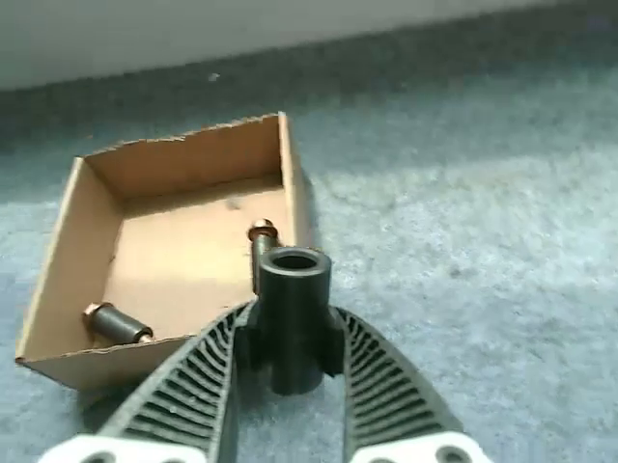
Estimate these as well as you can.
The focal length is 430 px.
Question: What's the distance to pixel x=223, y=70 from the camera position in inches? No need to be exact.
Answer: about 17 in

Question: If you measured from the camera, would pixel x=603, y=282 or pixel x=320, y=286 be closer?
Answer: pixel x=320, y=286

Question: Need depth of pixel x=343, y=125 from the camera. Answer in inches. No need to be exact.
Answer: about 14 in

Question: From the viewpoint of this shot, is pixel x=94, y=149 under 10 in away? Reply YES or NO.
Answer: NO

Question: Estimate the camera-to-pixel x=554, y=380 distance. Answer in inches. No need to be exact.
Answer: about 8 in

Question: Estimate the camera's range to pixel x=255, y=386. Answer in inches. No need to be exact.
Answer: about 9 in

